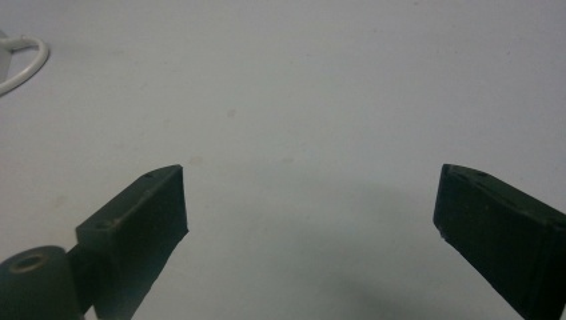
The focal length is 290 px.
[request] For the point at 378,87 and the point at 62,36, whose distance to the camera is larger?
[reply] the point at 62,36
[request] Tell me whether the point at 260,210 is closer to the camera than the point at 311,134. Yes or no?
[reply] yes
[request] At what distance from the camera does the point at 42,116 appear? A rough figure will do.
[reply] 0.21 m
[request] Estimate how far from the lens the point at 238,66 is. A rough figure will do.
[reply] 0.22 m
